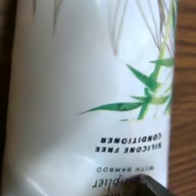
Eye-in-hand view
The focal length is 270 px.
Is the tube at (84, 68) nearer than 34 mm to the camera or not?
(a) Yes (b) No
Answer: b
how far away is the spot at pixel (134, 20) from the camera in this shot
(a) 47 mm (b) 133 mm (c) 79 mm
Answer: c
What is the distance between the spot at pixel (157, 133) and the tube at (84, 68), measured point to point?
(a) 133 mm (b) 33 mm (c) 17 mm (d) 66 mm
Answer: b
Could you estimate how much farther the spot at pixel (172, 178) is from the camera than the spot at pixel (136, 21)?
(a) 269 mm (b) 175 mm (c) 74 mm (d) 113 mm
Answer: c
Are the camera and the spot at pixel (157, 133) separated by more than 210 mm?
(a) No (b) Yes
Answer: a
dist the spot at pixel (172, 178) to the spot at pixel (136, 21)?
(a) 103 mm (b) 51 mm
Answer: a
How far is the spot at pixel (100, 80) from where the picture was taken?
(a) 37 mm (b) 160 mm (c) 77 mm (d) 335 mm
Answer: c
